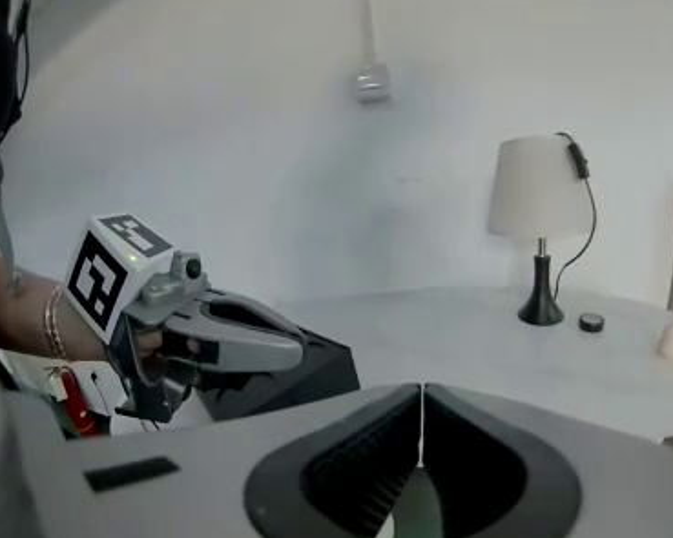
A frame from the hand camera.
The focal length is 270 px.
- line length the table at [467, 329] to point [544, 108]: 63.6 cm.
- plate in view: No.
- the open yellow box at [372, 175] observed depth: Not found.
- range to point [190, 77]: 78.7 cm.
